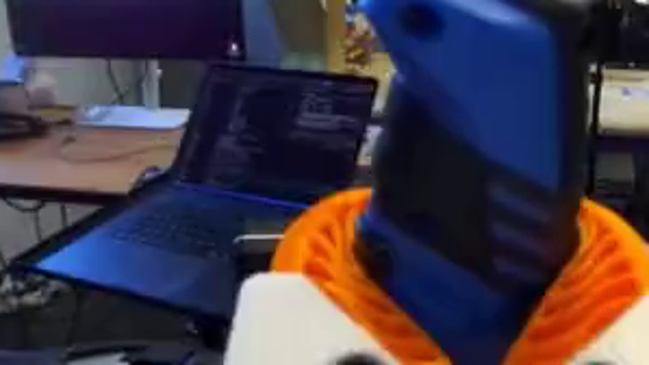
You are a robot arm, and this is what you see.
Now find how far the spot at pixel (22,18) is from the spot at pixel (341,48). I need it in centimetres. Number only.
93
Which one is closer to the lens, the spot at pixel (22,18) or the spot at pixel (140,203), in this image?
spot at pixel (140,203)
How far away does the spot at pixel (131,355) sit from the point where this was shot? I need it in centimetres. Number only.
43
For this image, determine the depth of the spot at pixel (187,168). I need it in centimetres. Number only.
124
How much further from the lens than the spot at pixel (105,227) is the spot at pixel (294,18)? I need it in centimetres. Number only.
132
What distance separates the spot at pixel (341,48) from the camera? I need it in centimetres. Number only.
260
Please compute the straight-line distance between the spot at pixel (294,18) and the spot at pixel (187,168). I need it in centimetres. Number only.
133
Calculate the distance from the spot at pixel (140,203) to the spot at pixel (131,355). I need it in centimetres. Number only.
80
